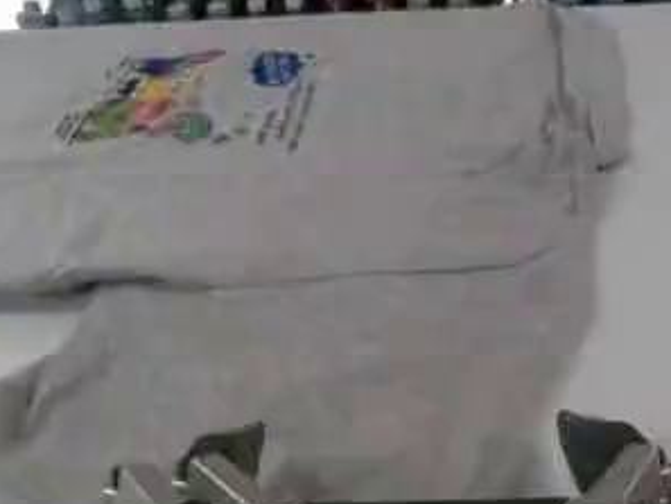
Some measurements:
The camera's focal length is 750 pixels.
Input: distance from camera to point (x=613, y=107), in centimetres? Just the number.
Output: 41.0
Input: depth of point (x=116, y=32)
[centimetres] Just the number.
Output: 59.7
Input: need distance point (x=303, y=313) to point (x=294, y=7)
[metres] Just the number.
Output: 1.128
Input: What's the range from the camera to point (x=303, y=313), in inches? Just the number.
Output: 11.6
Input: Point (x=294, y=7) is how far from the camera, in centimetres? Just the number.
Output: 132.8
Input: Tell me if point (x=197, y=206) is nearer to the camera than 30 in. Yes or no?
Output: yes
